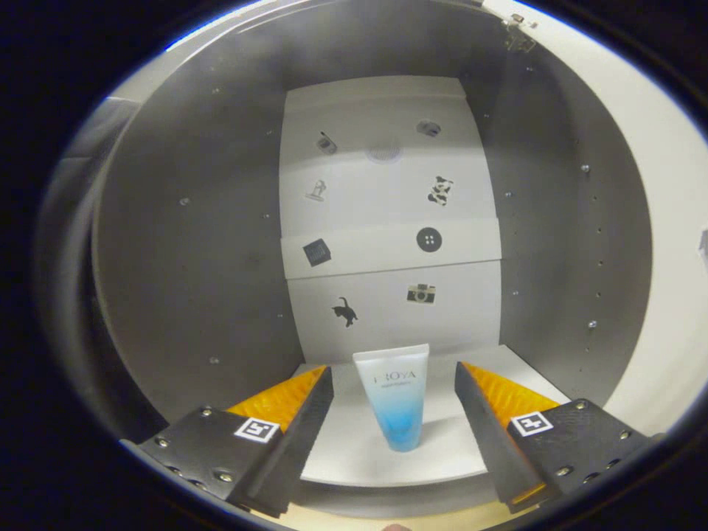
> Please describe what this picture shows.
A wide-angle view shows a gripper with black and orange jaws reaching into a grey-walled compartment that contains a white and blue tube, with small pictures such as a camera, a button and a cat on the pale surface behind it.
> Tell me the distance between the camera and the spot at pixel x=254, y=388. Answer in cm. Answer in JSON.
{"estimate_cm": 22.6}
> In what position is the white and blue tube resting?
Upright, with its blue end down
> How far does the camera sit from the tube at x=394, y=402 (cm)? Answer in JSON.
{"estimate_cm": 14.6}
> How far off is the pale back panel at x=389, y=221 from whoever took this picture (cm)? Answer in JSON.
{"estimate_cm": 35.3}
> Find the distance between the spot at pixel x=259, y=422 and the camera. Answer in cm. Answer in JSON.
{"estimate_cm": 7.1}
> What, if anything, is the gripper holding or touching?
The gripper does not appear to be holding anything, as its jaws are open.
